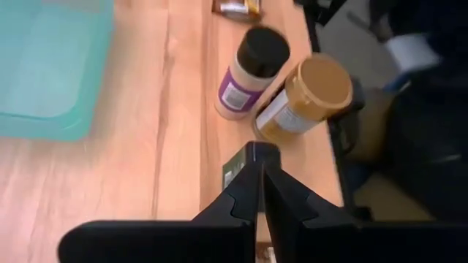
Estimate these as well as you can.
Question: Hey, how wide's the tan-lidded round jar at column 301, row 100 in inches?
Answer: 2.2 inches.

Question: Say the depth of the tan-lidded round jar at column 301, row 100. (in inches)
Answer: 8.2 inches.

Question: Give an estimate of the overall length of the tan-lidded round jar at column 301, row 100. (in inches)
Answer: 4.2 inches.

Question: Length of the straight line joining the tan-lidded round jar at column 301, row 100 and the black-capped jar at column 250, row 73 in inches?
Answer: 2.0 inches.

